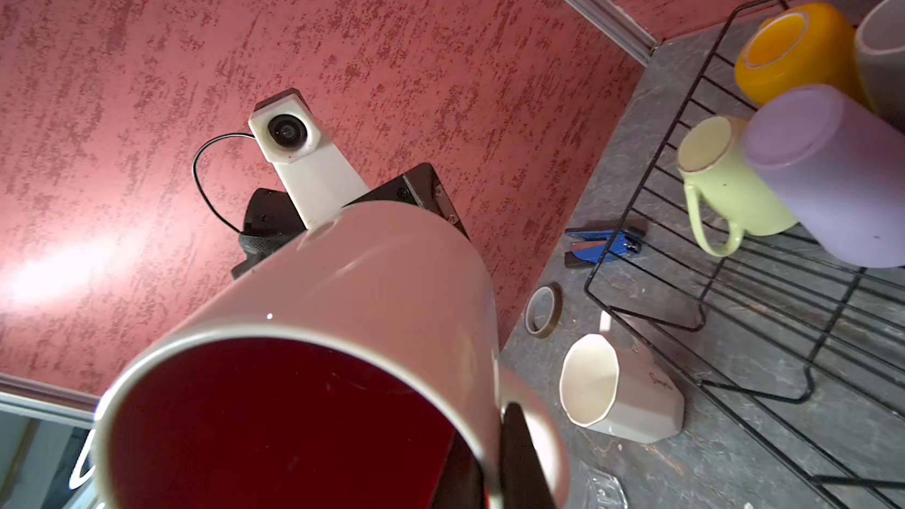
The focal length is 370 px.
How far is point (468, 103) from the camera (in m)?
0.702
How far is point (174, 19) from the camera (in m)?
0.563
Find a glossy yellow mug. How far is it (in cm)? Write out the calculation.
Position in the image: (720, 180)
Opposite edges: (694, 127), (748, 232)
Span in pixels = sqrt((748 - 694)^2 + (232 - 127)^2) = 118 px
Actual span ≈ 11.1 cm
Distance from the camera = focal length * actual span / span in pixels = 370 * 11.1 / 118 = 34.8 cm
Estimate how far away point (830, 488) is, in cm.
27.0
